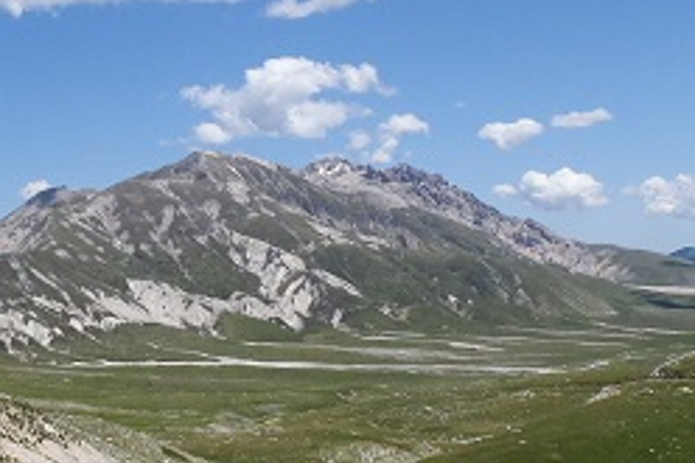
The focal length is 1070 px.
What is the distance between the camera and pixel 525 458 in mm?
83919

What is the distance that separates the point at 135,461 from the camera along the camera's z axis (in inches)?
2730

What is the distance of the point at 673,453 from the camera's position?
81.7 m

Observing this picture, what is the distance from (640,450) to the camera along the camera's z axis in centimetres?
8294

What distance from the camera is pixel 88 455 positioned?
63.9 m

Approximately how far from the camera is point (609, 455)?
270ft
